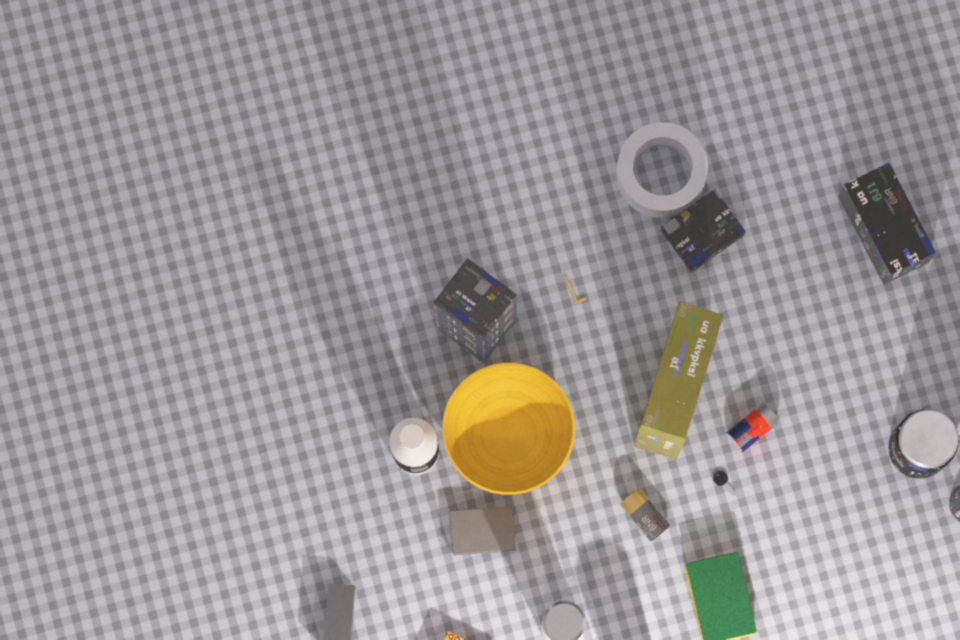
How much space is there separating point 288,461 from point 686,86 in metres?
0.701

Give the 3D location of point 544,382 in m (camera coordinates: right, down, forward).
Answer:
(0.081, 0.078, 3.969)

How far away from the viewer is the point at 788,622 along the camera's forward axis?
3959mm

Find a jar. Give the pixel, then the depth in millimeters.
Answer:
[923, 443], 3886 millimeters

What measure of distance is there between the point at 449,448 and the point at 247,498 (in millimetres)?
266

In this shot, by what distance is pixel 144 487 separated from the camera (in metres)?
3.995

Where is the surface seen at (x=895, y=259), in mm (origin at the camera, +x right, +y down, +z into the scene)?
(518, -75, 3951)

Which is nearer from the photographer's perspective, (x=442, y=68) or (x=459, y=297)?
(x=459, y=297)

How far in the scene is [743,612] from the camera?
3.923m

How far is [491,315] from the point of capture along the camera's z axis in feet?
12.538

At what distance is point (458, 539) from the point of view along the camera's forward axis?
155.88 inches

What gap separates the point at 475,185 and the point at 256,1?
1.225 feet

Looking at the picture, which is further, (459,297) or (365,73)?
(365,73)

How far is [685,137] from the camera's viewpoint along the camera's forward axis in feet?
13.158

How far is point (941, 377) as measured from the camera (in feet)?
13.144

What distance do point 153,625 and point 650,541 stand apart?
0.631m

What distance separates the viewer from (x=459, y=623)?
3.963 metres
